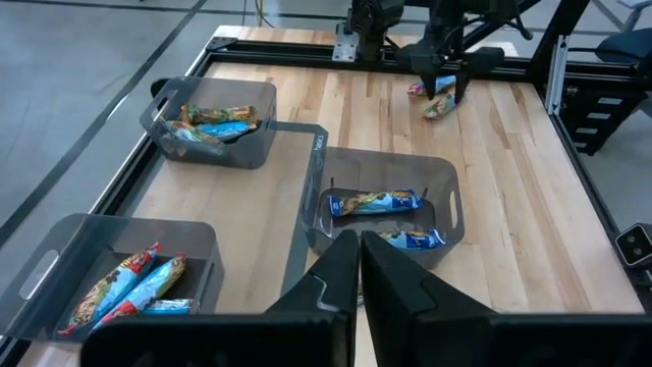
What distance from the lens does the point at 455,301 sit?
0.202 ft

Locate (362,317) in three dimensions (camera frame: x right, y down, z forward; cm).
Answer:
(4.0, 15.7, 39.4)

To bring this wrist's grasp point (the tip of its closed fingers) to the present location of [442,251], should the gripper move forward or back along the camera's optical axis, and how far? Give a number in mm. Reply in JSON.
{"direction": "forward", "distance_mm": 286}

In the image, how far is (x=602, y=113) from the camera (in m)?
0.734

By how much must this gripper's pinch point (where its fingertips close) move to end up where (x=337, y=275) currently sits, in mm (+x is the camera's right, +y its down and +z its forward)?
(-8, 0, -37)

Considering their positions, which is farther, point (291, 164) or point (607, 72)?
point (607, 72)

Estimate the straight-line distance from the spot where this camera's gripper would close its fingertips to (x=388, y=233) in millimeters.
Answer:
339

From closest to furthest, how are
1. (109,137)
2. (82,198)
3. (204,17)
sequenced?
(82,198)
(109,137)
(204,17)

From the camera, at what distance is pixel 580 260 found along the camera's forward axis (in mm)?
443

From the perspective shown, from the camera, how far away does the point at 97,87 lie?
213.1cm

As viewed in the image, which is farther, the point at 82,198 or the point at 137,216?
the point at 82,198

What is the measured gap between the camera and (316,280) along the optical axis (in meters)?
0.070

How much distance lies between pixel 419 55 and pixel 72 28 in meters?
3.227

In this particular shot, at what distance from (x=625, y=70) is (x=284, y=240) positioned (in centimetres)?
80.2

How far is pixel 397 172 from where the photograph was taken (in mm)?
490

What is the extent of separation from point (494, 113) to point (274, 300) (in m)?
0.538

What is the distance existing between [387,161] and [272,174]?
188 millimetres

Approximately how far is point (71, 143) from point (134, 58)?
87.4 cm

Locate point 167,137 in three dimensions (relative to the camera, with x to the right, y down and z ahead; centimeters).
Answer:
(-25.8, -7.9, 52.6)

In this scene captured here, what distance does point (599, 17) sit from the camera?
268.2 centimetres

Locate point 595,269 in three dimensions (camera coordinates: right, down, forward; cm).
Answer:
(35.6, 11.1, 43.6)

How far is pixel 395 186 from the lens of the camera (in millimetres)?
506

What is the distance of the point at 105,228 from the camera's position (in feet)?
1.337

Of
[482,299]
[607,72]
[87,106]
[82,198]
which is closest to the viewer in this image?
[482,299]

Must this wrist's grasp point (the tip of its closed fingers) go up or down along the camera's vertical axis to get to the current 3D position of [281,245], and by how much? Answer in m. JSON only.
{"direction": "down", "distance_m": 0.062}

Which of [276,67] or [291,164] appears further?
[276,67]

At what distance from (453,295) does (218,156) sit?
51.5cm
